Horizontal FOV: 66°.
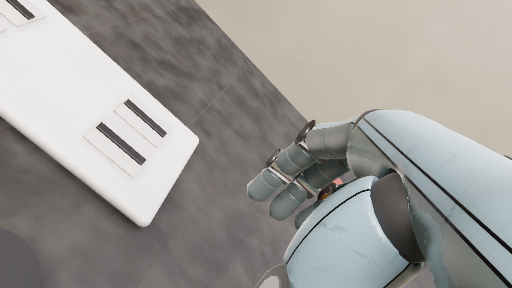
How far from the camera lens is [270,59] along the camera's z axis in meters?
2.225

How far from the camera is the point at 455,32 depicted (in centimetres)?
195.3

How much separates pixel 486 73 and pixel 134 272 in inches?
84.63

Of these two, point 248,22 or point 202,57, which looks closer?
point 202,57

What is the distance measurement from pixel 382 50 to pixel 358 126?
2.076 meters

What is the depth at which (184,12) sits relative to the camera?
2.309 ft

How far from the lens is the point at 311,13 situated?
2071mm

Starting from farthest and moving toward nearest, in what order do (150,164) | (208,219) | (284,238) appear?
(284,238) → (208,219) → (150,164)

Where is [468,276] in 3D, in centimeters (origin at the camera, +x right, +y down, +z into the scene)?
(3.5, 2.2, 6.6)

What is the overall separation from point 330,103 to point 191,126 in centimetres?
183.1

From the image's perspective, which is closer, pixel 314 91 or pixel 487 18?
pixel 487 18

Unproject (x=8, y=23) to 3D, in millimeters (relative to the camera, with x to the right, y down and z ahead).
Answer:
(-228, -111, 365)

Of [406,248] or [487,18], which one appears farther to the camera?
[487,18]

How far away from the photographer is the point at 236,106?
630mm

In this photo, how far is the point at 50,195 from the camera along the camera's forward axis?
1.012 ft

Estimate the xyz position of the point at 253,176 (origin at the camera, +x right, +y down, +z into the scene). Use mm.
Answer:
(-3, 44, 541)

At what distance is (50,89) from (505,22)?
2124 mm

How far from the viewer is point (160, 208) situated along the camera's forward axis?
383 mm

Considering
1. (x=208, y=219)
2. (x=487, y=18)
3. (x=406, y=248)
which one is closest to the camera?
(x=406, y=248)

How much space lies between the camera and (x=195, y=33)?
2.244 feet

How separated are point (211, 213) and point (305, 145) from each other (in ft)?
0.818

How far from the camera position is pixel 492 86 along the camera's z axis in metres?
2.018

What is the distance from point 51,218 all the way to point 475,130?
7.449 ft
